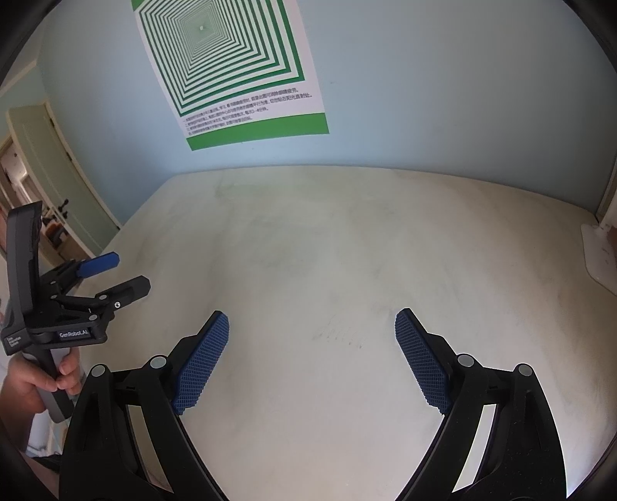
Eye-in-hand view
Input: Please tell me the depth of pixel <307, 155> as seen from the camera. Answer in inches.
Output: 21.0 in
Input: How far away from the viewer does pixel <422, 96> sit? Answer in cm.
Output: 32.4 cm
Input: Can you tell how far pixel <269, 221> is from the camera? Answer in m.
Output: 0.433 m
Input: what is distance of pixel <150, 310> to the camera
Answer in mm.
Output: 356 mm
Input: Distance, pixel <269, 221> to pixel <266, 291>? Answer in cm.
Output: 15.3 cm
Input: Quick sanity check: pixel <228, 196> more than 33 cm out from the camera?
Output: yep
